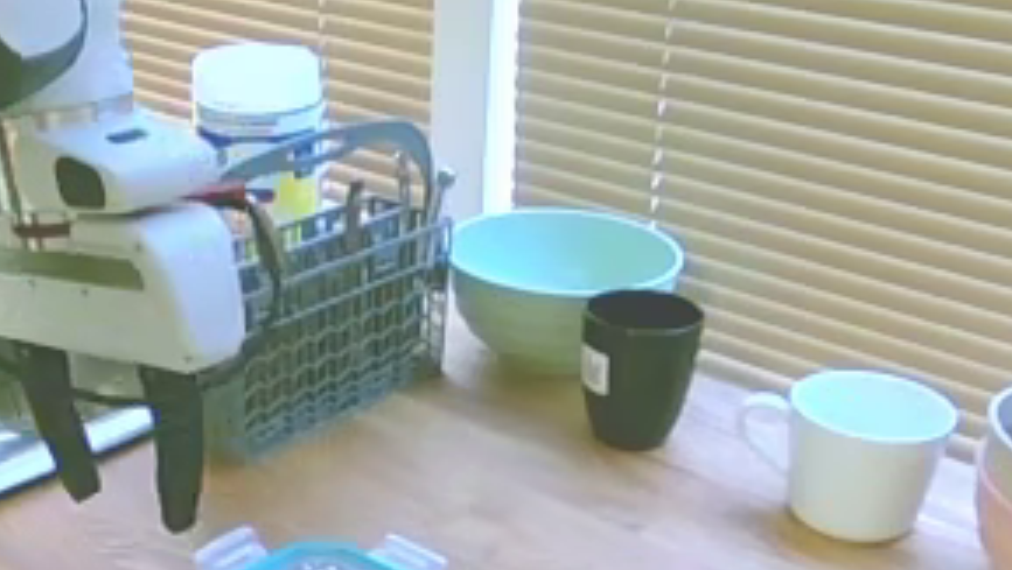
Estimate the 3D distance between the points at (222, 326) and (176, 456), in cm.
8.7
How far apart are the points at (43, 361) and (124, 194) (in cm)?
16.4
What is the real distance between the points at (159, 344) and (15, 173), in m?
0.10
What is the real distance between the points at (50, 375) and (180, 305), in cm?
15.0
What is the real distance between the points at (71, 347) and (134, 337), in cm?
10.3
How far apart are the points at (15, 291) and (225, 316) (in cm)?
14.5
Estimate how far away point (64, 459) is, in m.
0.78
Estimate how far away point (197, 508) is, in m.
0.74
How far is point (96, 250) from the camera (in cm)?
67.6
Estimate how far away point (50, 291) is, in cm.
71.3
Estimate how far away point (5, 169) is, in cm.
65.6
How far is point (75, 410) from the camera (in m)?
0.78
